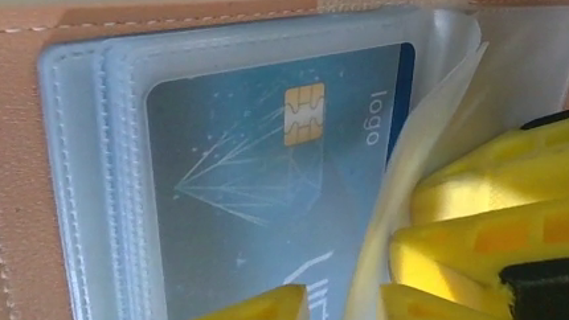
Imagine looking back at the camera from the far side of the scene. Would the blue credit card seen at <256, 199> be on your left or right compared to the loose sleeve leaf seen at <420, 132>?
right
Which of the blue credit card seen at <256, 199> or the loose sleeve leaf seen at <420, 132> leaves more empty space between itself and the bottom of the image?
the loose sleeve leaf
